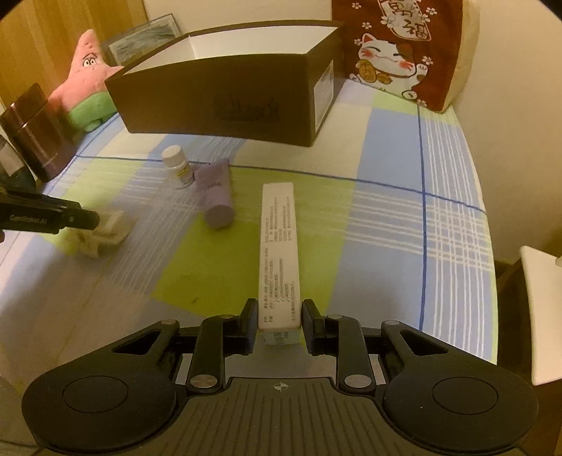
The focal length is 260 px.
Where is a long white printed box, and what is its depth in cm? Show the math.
Position in the image: (280, 285)
Edges: (260, 263), (298, 263)
Apparent size = 298 - 260 = 38 px
Actual size ≈ 2.2 cm
Depth = focal length × actual size / apparent size = 260 × 2.2 / 38 = 15.1 cm
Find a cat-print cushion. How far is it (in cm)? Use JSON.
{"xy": [412, 49], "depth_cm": 28.3}
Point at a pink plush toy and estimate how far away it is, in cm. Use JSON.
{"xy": [83, 95], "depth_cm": 36.0}
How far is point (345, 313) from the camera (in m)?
0.191
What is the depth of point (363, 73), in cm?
37.8
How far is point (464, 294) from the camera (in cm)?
18.3
